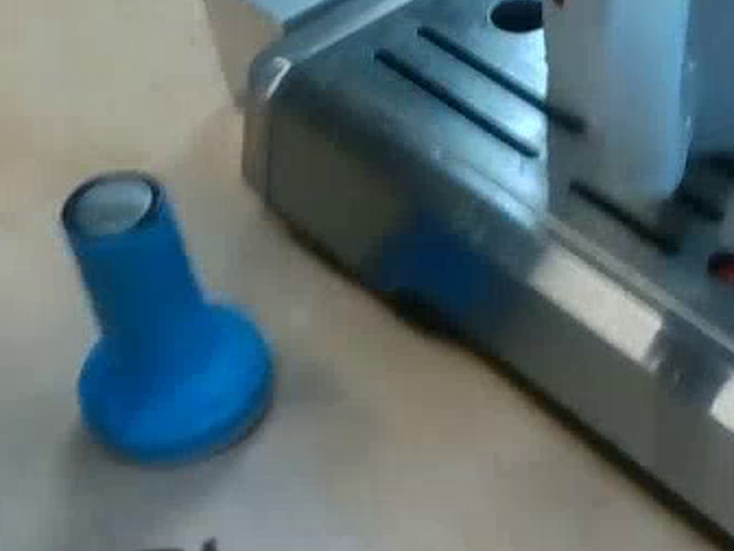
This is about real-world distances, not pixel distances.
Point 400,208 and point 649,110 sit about 9.4 centimetres from each other.
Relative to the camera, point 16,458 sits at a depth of 36.8 centimetres.
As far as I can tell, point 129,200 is 32.7 centimetres from the camera.
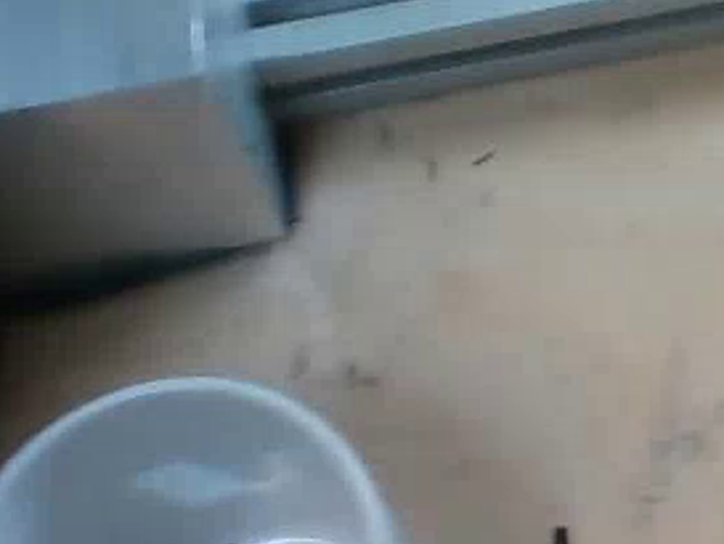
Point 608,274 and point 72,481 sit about 15.1 centimetres from each other.
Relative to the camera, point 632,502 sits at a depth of 38.2 centimetres.
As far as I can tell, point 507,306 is 41.0 centimetres from the camera.
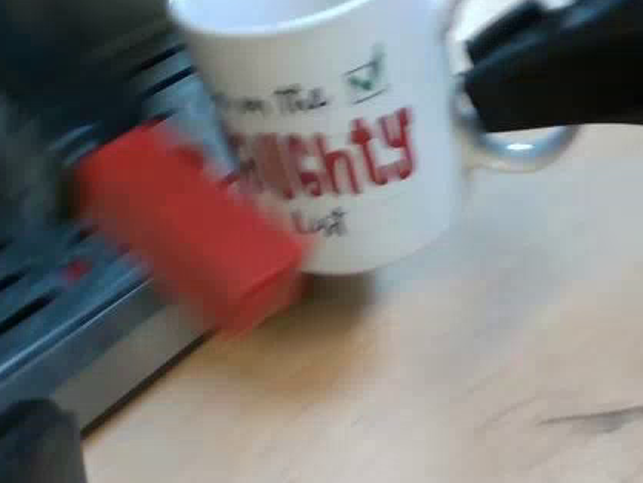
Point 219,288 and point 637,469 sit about 28.1 centimetres from each other.
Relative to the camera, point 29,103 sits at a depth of 19.1 centimetres.
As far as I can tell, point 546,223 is 49.7 centimetres from the camera.
